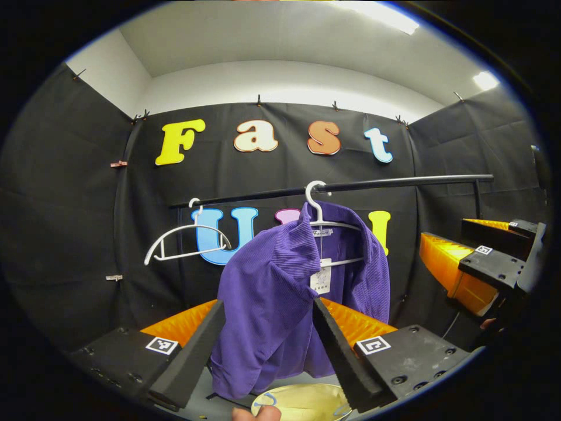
Operator: Is pixel (280, 131) further back in the scene than pixel (368, 259)? Yes or no?
Robot: Yes.
Operator: So how far away from us is pixel (191, 293) in this picture?
Robot: 32.6 in.
Operator: Estimate the camera's range to pixel (188, 338).
Robot: 3.0 in.
Operator: Please report the distance between the lens and pixel (312, 245).
Robot: 12.4 in.
Operator: depth from camera for pixel (245, 238)
Robot: 34.1 in.
Operator: I'd like the distance from the camera to pixel (253, 178).
Robot: 35.8 in.
